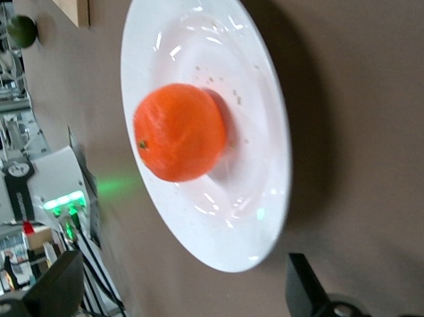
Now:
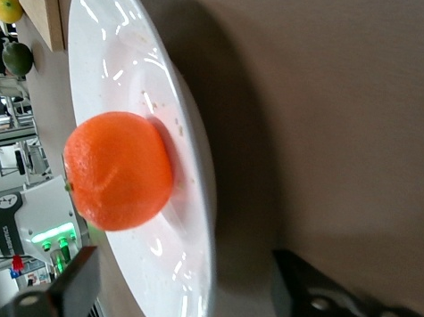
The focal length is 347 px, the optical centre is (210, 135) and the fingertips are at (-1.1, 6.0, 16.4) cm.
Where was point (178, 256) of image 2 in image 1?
[224, 205]
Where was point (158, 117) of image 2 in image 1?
[213, 89]
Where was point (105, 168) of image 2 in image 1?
[181, 128]
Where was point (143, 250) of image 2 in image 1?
[186, 203]
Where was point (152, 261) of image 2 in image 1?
[196, 210]
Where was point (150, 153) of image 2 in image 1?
[212, 118]
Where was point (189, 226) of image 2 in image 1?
[238, 180]
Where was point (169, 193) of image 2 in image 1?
[221, 152]
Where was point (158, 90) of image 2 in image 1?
[216, 66]
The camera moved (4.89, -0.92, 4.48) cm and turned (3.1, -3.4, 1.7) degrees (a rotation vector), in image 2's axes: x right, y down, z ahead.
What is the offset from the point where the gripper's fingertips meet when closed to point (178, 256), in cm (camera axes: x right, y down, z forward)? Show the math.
Same point in image 1: (224, 205)
Lens distortion: small
Corrected for the turn = (224, 205) rotated by (-3.1, 3.4, -1.7) degrees = (247, 224)
Shift in x = 247 - 178 = 69 px
Pixels from centre = 247 - 210 = 37 px
Depth = (focal length * move right - pixels from centre * move ahead) / shift = (347 * 4.89 - 37 * 4.48) / 69 = (1696.83 - 165.76) / 69 = 1531.07 / 69 = 22.2 cm
Right of the camera = (x - centre x) * depth / focal length = (178 - 210) * 22.2 / 347 = -2.0 cm
Down from the camera = (y - centre y) * depth / focal length = (256 - 135) * 22.2 / 347 = 7.7 cm
Offset = (right, down, depth) - fingertips = (-2.0, 7.7, 22.2) - (-1.1, 6.0, 16.4) = (-0.9, 1.7, 5.8) cm
Between the fingers? no
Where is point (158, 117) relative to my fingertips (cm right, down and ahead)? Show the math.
Same point in image 1: (213, 89)
Lens distortion: small
Corrected for the turn = (213, 89) rotated by (-3.1, 3.4, -1.7) degrees = (232, 108)
Shift in x = 232 - 158 = 74 px
Pixels from centre = 232 - 210 = 22 px
Depth = (focal length * move right - pixels from centre * move ahead) / shift = (347 * 4.89 - 22 * 4.48) / 74 = (1696.83 - 98.56) / 74 = 1598.27 / 74 = 21.6 cm
Right of the camera = (x - centre x) * depth / focal length = (158 - 210) * 21.6 / 347 = -3.2 cm
Down from the camera = (y - centre y) * depth / focal length = (117 - 135) * 21.6 / 347 = -1.1 cm
Offset = (right, down, depth) - fingertips = (-3.2, -1.1, 21.6) - (-1.1, 6.0, 16.4) = (-2.1, -7.1, 5.2) cm
Between the fingers? no
